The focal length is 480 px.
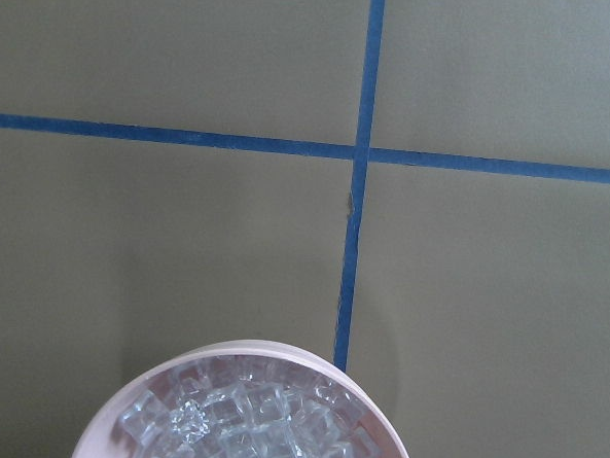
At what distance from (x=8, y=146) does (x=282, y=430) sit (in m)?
0.28

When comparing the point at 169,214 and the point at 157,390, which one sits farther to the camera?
the point at 169,214

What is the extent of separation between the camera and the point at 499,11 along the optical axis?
0.33 meters

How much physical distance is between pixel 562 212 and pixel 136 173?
31.4 centimetres

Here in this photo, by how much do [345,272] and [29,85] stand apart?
0.868ft

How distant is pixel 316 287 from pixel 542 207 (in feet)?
0.58

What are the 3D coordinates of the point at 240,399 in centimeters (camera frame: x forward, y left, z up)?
(30.2, 4.1, -10.8)

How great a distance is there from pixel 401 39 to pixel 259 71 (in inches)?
4.08

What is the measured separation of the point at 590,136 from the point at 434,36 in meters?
0.14

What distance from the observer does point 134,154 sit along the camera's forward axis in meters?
0.35

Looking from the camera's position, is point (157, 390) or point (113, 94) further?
point (113, 94)

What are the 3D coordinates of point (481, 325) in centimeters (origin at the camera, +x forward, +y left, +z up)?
(35.6, -13.3, -7.3)

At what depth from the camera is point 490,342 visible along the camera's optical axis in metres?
0.36

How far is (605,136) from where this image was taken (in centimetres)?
34.2

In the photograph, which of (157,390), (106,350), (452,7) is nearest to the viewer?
(157,390)

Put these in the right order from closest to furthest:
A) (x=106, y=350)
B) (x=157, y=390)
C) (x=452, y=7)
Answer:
(x=157, y=390) < (x=452, y=7) < (x=106, y=350)

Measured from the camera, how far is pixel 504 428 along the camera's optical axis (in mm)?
363

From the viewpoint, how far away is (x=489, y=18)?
1.098 feet

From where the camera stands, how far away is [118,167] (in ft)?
1.14

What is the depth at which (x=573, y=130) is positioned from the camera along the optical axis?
34.1 cm

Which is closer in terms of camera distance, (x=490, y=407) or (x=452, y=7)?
(x=452, y=7)

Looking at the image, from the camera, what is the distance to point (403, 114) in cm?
34.2

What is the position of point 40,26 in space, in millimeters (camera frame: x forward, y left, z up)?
(340, 188, 144)
